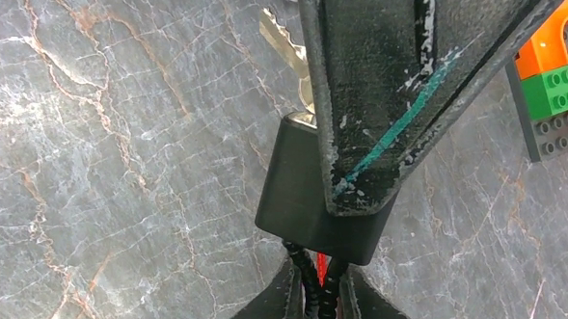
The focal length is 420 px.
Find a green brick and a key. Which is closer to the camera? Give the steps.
Green brick: at (549, 89), depth ≈ 29.9 cm
Key: at (273, 31), depth ≈ 24.0 cm
Comparison: 24.0 < 29.9
Closer to the camera: key
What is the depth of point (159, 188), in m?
0.23
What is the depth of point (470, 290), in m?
0.30
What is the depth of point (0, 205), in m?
0.20
